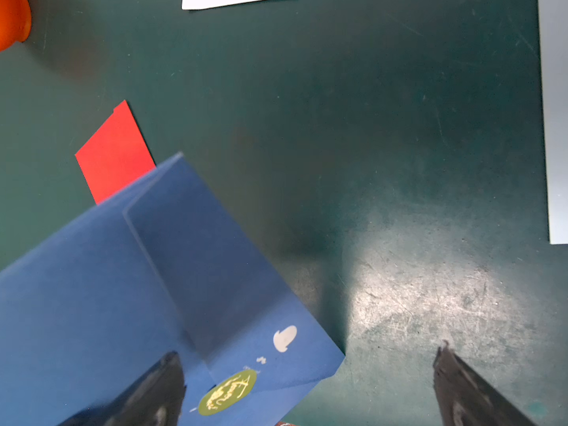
**Question:** Which direction, left or right, in the camera's frame, would you tell someone to slide the gripper so it sits level with the envelope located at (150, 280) side to side?
**Answer:** Left

**Question:** Of the left or right border of the picture, which does the envelope sit away from?
**Answer:** Right

